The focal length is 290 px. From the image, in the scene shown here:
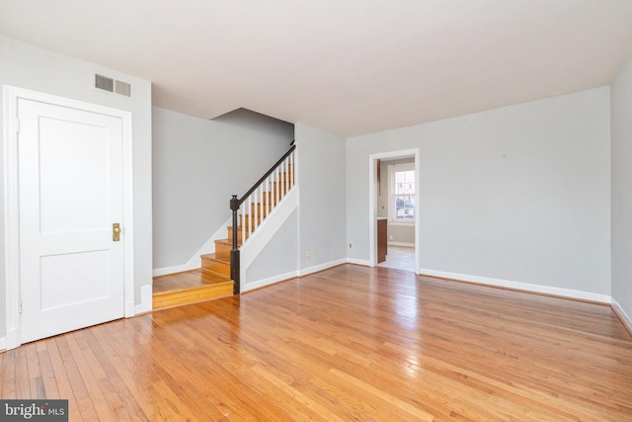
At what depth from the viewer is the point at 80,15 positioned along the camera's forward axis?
209 centimetres

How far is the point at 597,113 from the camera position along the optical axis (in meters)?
3.46

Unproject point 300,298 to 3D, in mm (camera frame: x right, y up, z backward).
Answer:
(-200, -1147, -3721)

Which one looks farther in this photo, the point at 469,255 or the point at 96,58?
the point at 469,255

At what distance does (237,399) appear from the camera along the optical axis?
1774 millimetres

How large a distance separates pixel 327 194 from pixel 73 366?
4.18m

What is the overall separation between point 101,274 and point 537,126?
18.2 ft

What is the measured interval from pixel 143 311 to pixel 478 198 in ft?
15.6

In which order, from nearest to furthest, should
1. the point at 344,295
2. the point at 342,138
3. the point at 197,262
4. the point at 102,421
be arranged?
the point at 102,421 → the point at 344,295 → the point at 197,262 → the point at 342,138

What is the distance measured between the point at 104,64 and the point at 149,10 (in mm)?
1184

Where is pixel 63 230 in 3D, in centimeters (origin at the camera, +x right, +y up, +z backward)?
(-236, -18, -267)

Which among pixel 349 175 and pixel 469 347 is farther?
pixel 349 175

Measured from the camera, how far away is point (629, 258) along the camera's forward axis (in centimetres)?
270

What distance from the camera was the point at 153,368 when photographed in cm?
211

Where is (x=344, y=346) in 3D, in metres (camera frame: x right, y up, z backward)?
(0.24, -1.16, -2.45)

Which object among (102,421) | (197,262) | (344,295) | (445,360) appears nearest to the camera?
(102,421)

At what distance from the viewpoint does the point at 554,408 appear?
1.68 meters

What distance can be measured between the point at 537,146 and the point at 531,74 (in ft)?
4.04

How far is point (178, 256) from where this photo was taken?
14.3ft

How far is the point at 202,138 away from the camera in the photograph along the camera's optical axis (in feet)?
15.2

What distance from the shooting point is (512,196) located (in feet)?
13.4

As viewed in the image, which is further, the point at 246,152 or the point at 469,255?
the point at 246,152

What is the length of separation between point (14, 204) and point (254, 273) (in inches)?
102
